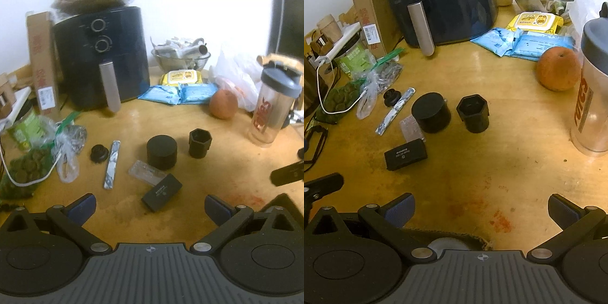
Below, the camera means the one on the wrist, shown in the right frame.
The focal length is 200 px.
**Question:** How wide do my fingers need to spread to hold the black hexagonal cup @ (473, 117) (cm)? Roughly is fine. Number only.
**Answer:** 4

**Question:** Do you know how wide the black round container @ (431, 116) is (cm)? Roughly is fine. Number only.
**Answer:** 6

